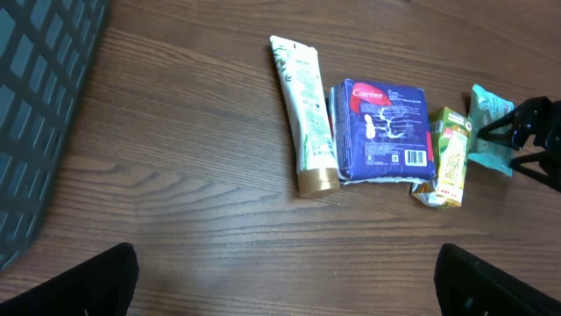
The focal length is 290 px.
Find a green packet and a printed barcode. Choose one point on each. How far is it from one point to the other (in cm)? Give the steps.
Green packet: at (439, 192), depth ≈ 37.0 cm
Printed barcode: at (415, 156), depth ≈ 35.0 cm
Gap across the image ≈ 6.2 cm
Depth gap = 37.0 - 35.0 = 2.0 cm
Distance = √(gap across the image² + depth gap²) = √(6.2² + 2.0²) = 6.5 cm
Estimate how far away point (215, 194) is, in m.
0.331
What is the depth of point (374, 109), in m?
0.349
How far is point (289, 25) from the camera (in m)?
0.416
